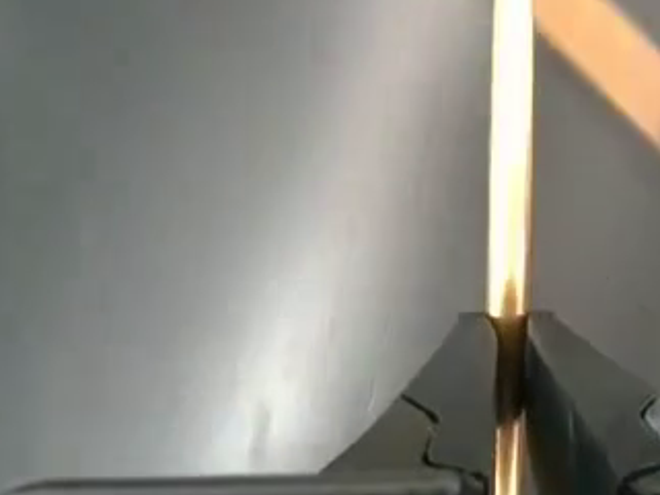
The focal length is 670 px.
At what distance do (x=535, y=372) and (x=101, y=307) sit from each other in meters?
0.143

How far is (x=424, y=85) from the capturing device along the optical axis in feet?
0.681

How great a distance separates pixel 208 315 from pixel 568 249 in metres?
0.104

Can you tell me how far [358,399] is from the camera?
0.181 metres

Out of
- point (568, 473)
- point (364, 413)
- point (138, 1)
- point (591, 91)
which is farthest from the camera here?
point (138, 1)

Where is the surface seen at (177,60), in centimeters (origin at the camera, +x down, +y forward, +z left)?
(-5.9, 21.8, 4.7)

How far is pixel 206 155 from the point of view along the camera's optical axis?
0.207m

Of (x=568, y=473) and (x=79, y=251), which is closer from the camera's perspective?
(x=568, y=473)

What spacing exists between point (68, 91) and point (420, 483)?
21.0 centimetres

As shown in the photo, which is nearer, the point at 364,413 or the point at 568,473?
the point at 568,473

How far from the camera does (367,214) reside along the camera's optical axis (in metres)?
0.197

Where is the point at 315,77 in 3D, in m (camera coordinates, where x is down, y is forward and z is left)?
(-0.054, 0.212, 0.004)

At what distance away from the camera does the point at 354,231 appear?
0.195 meters

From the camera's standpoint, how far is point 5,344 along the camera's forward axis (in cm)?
19.6

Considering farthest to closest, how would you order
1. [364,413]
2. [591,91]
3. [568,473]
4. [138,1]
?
1. [138,1]
2. [591,91]
3. [364,413]
4. [568,473]

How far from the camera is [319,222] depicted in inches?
7.77

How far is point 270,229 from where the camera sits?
19.8cm

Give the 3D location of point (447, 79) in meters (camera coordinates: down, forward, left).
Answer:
(-0.054, 0.208, -0.037)

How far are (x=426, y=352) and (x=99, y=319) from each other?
90 mm

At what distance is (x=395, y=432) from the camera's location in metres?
0.067

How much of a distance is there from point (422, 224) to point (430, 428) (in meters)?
0.131

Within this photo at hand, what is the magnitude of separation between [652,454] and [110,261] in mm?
169

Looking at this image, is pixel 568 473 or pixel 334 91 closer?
pixel 568 473
